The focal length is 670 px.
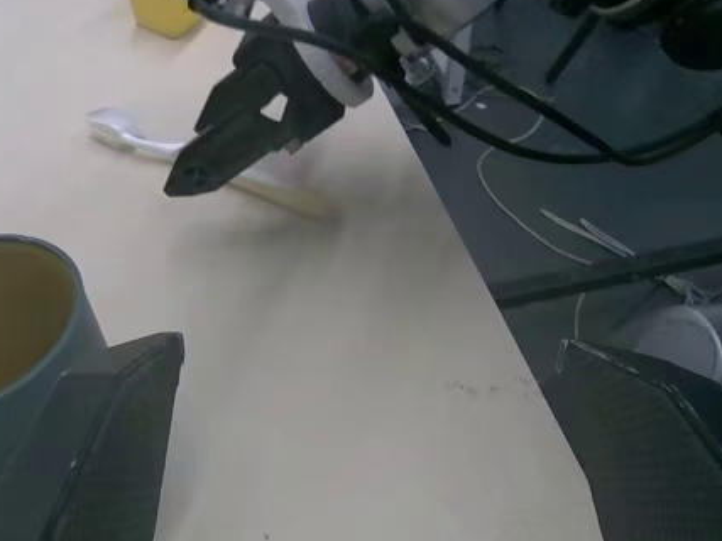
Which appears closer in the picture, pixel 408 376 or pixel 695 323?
pixel 408 376

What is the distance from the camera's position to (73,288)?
8.53 inches

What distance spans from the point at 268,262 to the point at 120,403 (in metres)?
0.300

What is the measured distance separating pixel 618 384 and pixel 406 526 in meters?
0.195

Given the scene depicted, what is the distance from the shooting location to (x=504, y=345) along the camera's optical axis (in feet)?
1.071

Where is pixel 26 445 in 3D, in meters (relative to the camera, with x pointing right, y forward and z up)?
(-0.034, 0.064, -0.018)

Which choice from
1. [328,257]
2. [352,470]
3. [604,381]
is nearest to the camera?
[604,381]

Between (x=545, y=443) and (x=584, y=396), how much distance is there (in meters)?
0.206

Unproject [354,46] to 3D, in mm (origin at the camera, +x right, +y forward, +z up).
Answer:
(-3, 314, 103)

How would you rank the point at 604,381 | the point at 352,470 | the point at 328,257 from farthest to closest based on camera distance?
the point at 328,257 → the point at 352,470 → the point at 604,381

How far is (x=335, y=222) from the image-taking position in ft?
1.285

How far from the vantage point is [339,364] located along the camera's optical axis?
1.049ft

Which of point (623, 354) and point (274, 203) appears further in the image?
point (274, 203)

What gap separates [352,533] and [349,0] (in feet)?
0.765

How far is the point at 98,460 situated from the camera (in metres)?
0.065

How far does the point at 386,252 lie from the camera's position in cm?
37.3

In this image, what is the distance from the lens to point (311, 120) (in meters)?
0.346

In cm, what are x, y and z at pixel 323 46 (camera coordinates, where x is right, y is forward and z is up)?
(-1.7, 31.1, 10.2)

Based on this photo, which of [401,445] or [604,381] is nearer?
[604,381]

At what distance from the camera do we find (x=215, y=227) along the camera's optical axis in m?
0.391

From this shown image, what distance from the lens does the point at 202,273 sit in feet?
1.199

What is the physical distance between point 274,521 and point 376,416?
2.59 inches

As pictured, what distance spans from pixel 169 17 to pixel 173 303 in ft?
0.957
